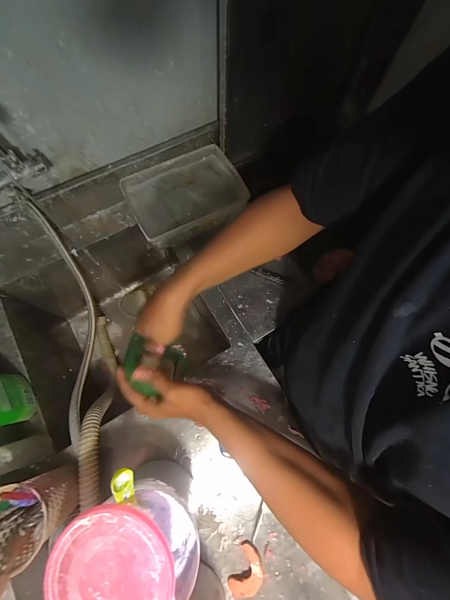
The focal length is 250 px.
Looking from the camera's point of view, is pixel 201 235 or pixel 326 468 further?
pixel 201 235

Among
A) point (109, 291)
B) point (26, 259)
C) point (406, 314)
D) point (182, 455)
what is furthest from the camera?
point (109, 291)

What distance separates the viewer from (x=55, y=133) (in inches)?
19.31

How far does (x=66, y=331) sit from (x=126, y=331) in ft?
0.61

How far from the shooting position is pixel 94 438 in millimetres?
468

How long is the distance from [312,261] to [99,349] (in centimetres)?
69.6

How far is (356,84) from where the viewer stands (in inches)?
28.93

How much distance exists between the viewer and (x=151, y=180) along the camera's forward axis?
2.058 ft

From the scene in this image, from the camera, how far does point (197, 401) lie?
365 mm

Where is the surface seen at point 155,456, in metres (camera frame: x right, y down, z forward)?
(-0.136, 0.309, 0.494)

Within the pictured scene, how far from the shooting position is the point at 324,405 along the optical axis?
13.50 inches

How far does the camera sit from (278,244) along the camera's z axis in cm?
38.4

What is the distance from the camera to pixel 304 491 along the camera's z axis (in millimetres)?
295

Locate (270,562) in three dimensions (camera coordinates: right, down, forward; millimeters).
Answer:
(82, 469, 448)

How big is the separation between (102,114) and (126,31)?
13.8 centimetres

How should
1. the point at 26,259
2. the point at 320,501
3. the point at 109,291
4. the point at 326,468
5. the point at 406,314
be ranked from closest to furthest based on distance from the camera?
the point at 406,314
the point at 320,501
the point at 326,468
the point at 26,259
the point at 109,291

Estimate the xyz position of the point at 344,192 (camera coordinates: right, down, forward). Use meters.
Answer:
(0.157, -0.140, 0.328)

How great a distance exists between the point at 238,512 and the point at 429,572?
35.1 cm

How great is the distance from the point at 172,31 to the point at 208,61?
0.13 m

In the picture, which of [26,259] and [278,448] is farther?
[26,259]

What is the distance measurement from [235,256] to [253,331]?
0.25 m

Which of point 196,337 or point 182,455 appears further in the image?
point 196,337

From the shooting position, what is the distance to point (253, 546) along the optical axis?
44.7 cm
